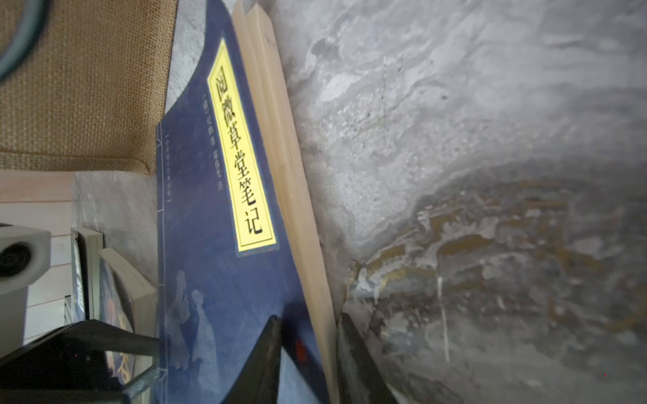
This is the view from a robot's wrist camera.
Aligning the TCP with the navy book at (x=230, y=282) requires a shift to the left.
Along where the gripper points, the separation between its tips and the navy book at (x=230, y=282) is 1.0 inches.
